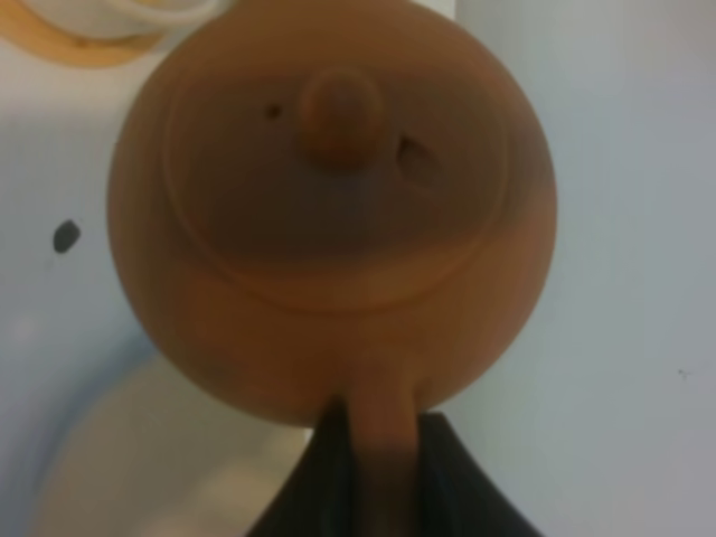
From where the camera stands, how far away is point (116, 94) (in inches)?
8.21

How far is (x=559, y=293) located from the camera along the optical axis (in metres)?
0.349

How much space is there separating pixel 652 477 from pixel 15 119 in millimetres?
312

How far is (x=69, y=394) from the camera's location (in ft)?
0.673

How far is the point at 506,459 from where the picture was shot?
0.362 metres

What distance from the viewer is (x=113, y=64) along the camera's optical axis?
0.206m

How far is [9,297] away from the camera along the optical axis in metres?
0.189

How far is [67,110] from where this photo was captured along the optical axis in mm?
197

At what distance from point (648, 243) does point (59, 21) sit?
26.8 centimetres

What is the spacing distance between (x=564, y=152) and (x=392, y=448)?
10.84 inches

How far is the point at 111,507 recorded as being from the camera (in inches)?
8.20

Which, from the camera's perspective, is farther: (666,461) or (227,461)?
(666,461)

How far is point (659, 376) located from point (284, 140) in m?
0.266

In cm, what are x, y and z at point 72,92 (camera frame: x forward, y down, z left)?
(19.7, -5.1, 8.3)

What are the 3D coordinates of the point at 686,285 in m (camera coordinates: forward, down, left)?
(0.326, 0.007, -0.154)

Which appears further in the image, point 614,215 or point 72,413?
point 614,215
